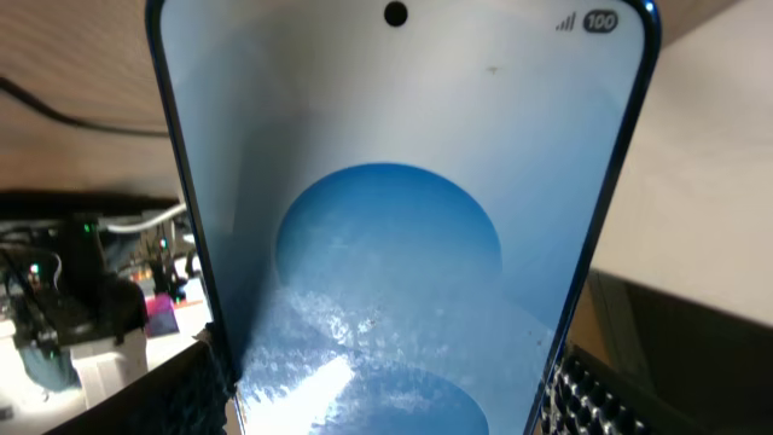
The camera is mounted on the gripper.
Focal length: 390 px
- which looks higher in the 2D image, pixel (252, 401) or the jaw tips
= the jaw tips
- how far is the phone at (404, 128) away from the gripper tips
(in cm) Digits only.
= 5.8
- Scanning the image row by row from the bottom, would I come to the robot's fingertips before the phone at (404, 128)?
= yes
